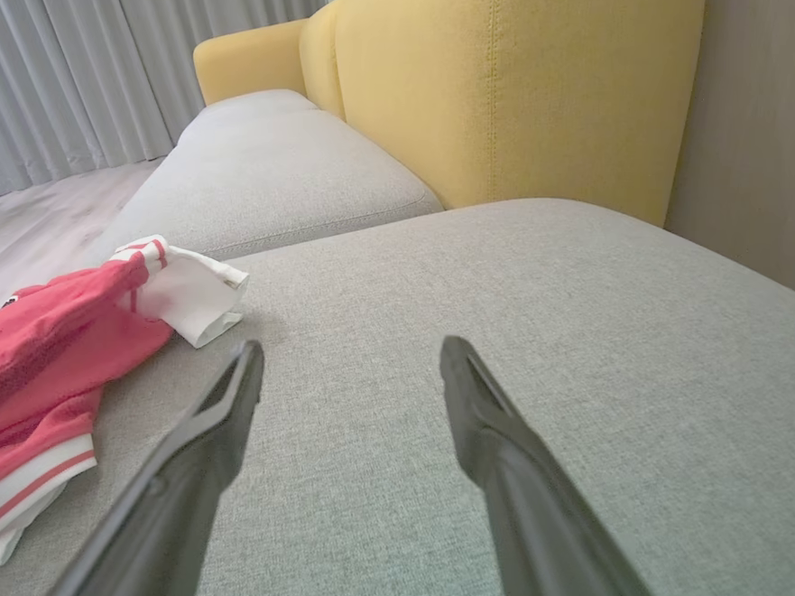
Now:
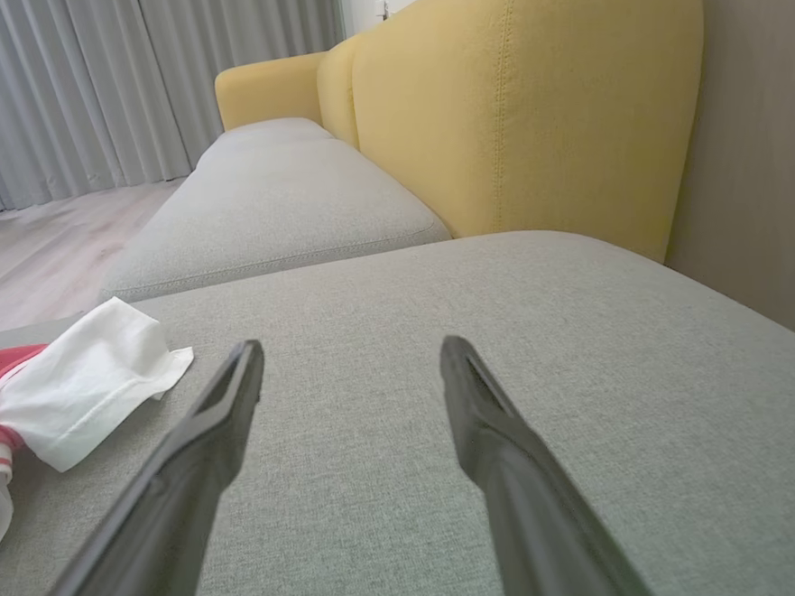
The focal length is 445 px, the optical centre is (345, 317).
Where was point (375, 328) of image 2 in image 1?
[365, 310]
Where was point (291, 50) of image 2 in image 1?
[271, 19]
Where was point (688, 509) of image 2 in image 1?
[714, 504]
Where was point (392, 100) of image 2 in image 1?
[377, 66]
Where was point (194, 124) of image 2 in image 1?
[174, 101]
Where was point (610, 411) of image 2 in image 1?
[623, 394]
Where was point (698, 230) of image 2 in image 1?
[700, 193]
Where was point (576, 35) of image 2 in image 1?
out of view
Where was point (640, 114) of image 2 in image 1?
[640, 70]
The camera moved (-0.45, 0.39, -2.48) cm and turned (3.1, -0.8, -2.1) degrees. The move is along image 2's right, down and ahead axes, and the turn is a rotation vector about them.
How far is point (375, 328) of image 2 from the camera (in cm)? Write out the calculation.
Match in image 1: (365, 310)
Lens distortion: small
Corrected for the turn = (365, 310) rotated by (-3.1, 0.8, 2.1) degrees = (371, 335)
Parallax in y = 335 - 328 = 7 px, too small to triangulate
Estimated depth: about 33.5 cm
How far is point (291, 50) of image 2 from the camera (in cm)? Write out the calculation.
Match in image 1: (271, 19)
Lens distortion: small
Corrected for the turn = (271, 19) rotated by (-3.1, 0.8, 2.1) degrees = (290, 51)
Parallax in x = 290 - 291 = -1 px, too small to triangulate
Estimated depth: about 325.7 cm
